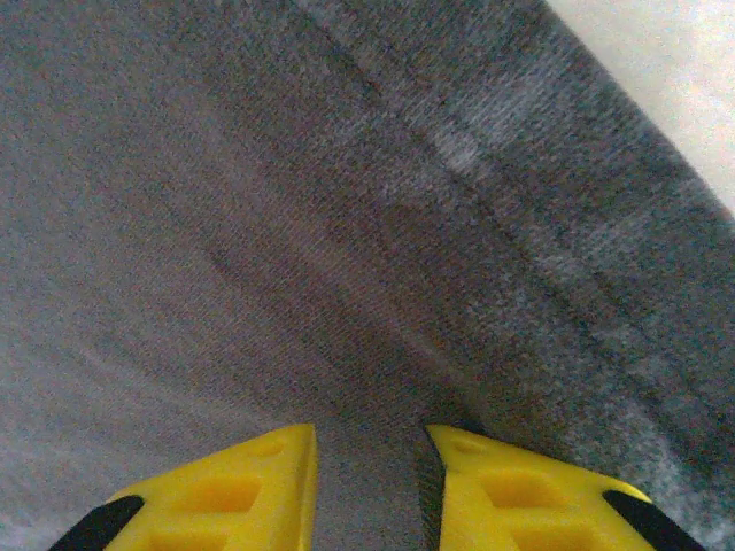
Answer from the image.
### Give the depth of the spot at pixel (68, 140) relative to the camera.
4 inches.

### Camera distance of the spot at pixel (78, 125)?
4 inches.

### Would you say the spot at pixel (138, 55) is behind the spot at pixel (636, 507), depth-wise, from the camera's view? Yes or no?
Yes.

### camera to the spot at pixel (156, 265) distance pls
4 inches.

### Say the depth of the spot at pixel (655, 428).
3 inches.

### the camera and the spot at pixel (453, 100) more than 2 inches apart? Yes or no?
Yes.

